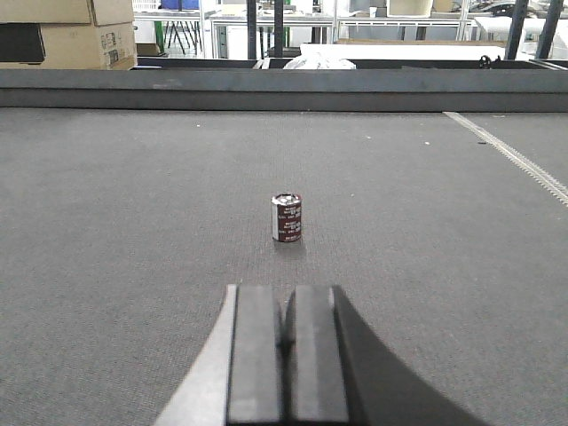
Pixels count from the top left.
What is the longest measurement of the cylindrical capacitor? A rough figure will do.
Roughly 5 centimeters

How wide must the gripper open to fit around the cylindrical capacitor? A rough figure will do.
Roughly 3 centimeters

